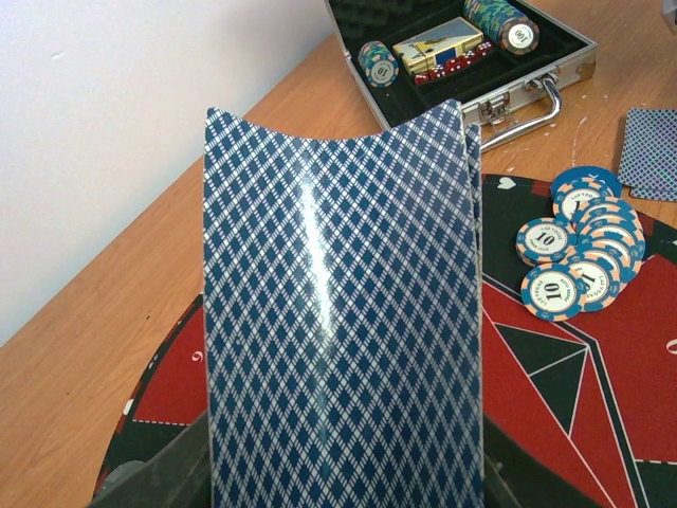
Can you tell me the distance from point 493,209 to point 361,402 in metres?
0.32

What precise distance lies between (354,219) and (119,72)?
0.55 m

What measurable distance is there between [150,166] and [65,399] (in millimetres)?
313

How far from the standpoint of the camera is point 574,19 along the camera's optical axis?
1.522 ft

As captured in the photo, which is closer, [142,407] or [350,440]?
[350,440]

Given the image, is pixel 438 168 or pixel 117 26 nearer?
pixel 438 168

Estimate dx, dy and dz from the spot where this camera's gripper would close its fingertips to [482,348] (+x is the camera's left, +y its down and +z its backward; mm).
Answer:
(-100, 29, -188)

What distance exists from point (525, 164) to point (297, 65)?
1.498 feet

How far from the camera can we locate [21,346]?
49.0cm

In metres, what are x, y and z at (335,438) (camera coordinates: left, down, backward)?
(0.000, 0.030, -0.067)

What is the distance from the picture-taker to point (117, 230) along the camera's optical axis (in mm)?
571

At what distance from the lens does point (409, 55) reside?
0.49 m

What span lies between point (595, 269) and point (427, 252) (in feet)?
0.83

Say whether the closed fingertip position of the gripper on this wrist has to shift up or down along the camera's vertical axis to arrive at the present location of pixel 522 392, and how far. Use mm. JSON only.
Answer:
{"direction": "down", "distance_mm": 51}

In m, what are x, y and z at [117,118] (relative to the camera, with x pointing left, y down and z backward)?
(0.275, -0.174, -0.520)

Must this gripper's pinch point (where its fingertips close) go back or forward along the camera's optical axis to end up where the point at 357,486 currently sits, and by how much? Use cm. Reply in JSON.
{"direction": "back", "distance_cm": 2.9}

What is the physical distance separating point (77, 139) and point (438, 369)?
564 mm

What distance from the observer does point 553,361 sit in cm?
26.1

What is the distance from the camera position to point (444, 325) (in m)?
0.07

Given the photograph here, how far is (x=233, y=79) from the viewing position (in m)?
0.61

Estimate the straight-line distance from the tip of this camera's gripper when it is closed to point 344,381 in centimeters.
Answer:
2.9

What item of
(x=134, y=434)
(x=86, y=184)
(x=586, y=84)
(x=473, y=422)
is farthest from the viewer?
(x=86, y=184)

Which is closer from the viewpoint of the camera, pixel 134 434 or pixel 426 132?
pixel 426 132

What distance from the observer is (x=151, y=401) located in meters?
0.36

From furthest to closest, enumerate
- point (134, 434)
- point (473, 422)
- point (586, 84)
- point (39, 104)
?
point (39, 104)
point (586, 84)
point (134, 434)
point (473, 422)

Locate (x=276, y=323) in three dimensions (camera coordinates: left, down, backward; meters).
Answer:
(0.010, 0.012, -0.071)

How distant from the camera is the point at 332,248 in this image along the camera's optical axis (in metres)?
0.07
